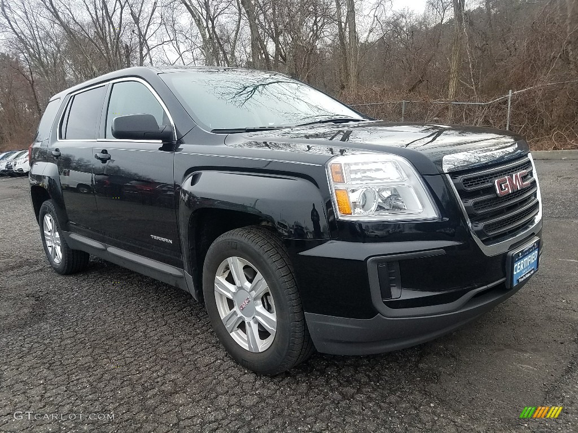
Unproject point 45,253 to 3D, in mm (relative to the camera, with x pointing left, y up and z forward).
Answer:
(2857, -440, 5074)

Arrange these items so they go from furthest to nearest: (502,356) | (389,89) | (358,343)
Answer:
(389,89) > (502,356) > (358,343)

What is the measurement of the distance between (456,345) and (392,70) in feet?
62.1

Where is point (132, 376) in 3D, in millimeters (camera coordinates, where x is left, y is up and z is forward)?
(878, -901, 2426)

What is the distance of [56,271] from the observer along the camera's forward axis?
4.51 m

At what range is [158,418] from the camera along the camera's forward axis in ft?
6.76

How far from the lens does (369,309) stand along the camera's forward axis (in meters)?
1.90

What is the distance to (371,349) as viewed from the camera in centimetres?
199

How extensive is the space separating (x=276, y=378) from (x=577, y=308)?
206cm

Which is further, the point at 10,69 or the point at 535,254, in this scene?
the point at 10,69

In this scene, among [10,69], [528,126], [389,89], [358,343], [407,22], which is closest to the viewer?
[358,343]

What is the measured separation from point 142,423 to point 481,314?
1.69m

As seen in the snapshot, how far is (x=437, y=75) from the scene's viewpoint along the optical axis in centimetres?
1759

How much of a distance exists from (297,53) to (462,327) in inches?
695

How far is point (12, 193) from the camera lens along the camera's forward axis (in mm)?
13781

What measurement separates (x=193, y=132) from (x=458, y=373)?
202 centimetres

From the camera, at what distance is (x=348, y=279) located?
1.89 metres

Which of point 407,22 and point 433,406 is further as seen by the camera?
point 407,22

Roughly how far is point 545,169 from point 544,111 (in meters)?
3.68

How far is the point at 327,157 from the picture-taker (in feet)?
6.46

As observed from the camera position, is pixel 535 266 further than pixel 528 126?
No

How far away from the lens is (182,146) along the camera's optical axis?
104 inches

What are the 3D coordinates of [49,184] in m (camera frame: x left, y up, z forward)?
(2.27, 0.31, 4.10)
